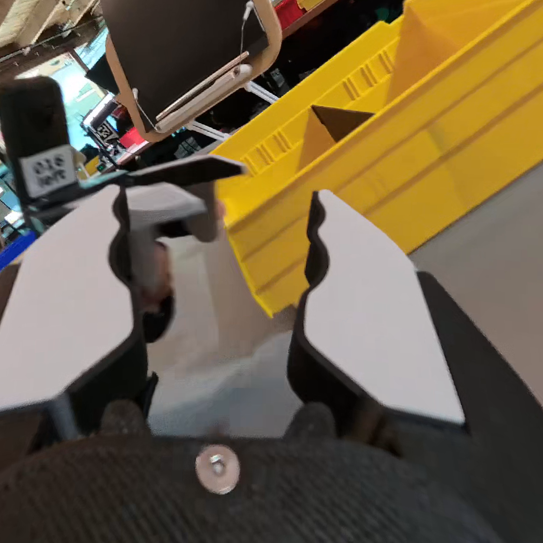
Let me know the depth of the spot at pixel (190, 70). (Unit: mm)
Looks like 552 mm.
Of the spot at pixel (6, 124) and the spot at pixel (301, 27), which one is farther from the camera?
Looks like the spot at pixel (301, 27).
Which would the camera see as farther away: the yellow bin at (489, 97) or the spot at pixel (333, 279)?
The yellow bin at (489, 97), it's more distant.
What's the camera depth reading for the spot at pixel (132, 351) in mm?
The camera is 72 mm from the spot at pixel (132, 351).
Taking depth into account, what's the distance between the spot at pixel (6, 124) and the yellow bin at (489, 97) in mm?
About 300 mm apart.
